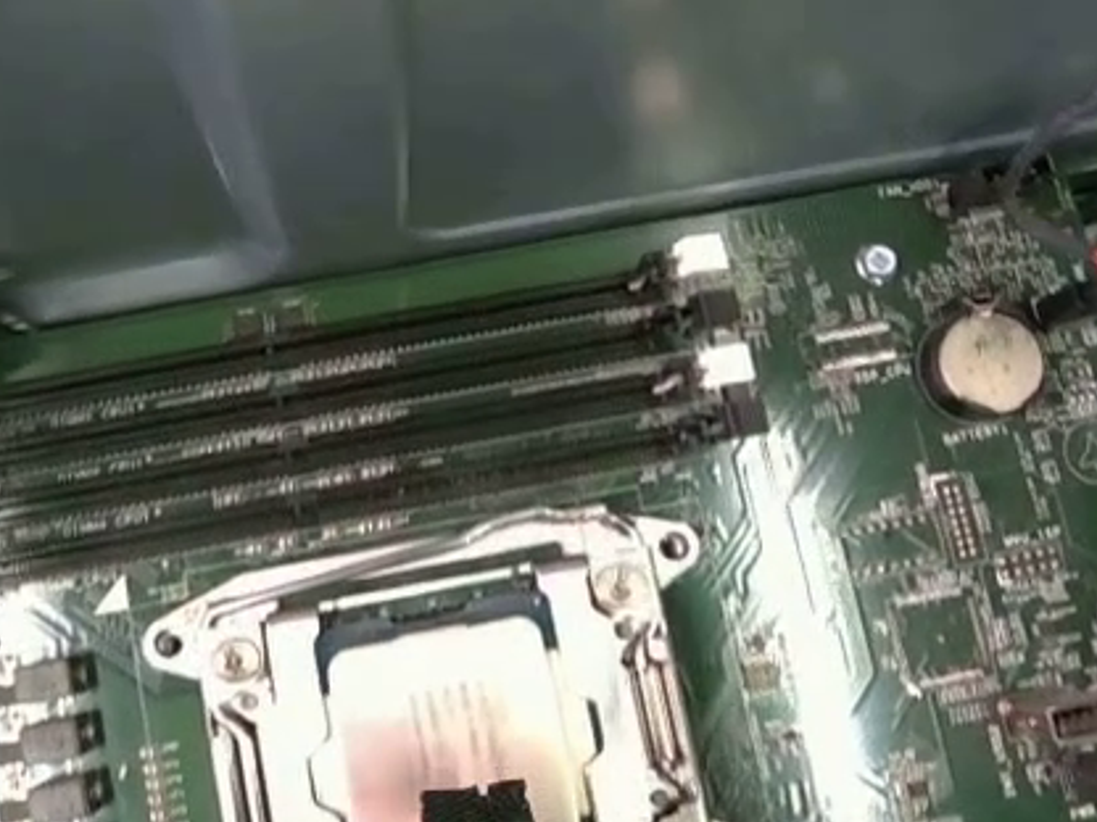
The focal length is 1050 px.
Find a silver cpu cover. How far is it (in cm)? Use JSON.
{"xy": [486, 654], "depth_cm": 18.3}
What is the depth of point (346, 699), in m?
0.18
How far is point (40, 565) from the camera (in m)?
0.19
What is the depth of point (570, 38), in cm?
13.3
